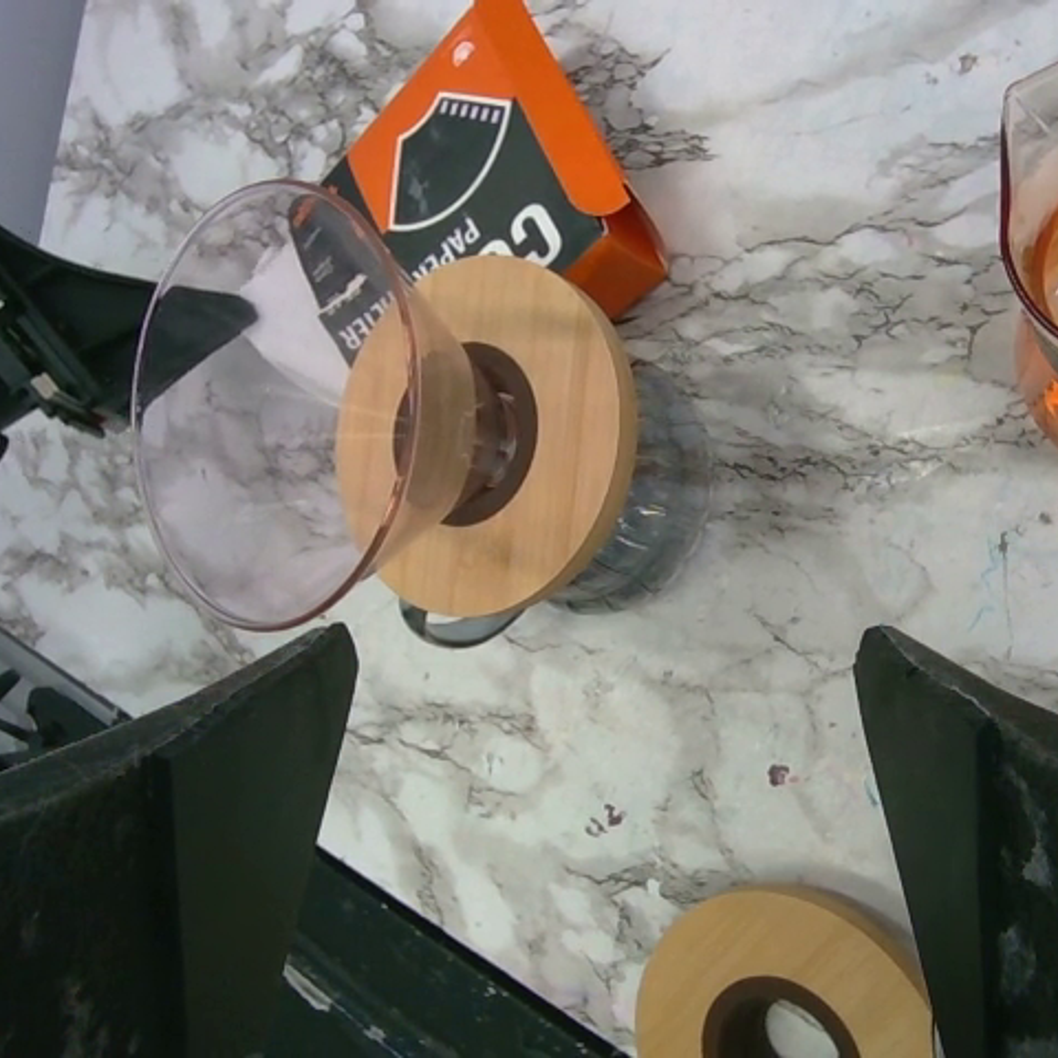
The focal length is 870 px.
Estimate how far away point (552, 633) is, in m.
0.39
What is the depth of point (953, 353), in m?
0.31
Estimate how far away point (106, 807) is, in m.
0.08
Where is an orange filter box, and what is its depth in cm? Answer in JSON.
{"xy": [483, 159], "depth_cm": 35.6}
